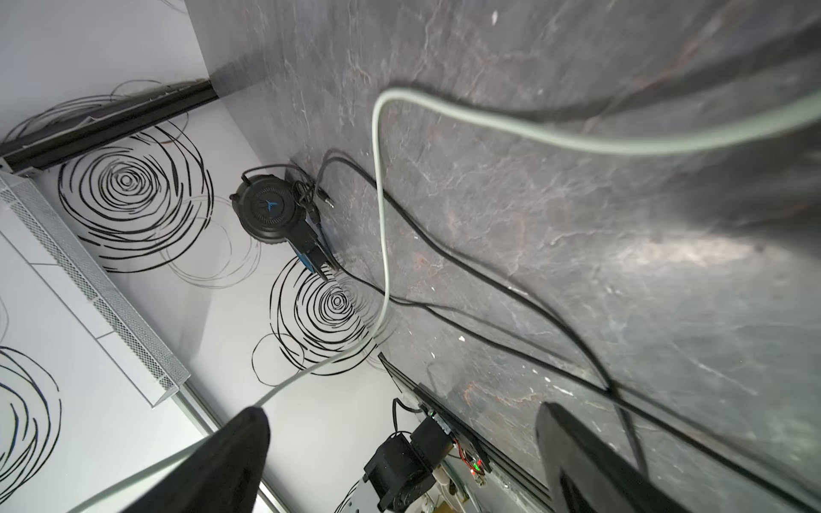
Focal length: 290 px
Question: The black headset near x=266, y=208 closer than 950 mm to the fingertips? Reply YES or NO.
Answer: YES.

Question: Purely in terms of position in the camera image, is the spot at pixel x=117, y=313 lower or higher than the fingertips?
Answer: Higher.

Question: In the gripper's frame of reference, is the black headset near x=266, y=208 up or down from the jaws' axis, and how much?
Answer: 52 mm down.

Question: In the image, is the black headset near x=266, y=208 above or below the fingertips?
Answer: Above.

